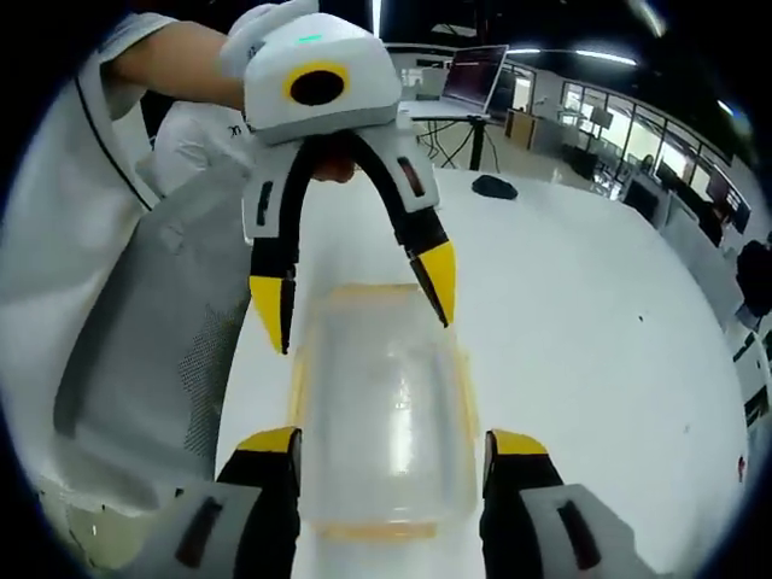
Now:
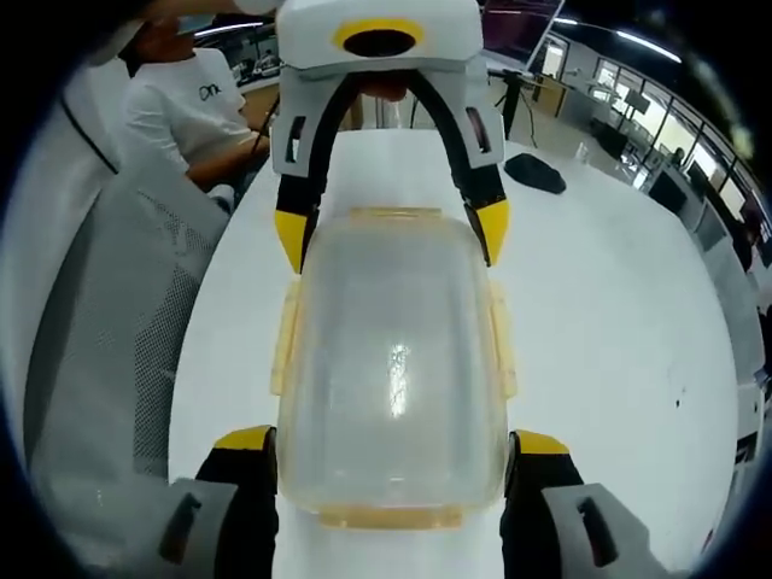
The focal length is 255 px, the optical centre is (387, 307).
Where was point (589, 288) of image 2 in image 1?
[539, 247]
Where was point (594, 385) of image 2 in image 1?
[554, 297]
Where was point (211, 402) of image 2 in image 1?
hidden
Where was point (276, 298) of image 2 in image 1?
[332, 259]
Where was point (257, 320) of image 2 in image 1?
[319, 271]
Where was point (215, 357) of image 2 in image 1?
hidden
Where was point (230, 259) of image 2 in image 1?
hidden
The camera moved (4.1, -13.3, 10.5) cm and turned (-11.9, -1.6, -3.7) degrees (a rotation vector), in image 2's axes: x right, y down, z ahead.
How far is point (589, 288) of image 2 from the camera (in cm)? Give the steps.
Match in image 1: (539, 247)
Lens distortion: too large to triangulate
Depth by eye ≈ 22.2 cm
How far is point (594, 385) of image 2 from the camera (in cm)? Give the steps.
Match in image 1: (554, 297)
Lens distortion: too large to triangulate
Depth by eye ≈ 17.4 cm
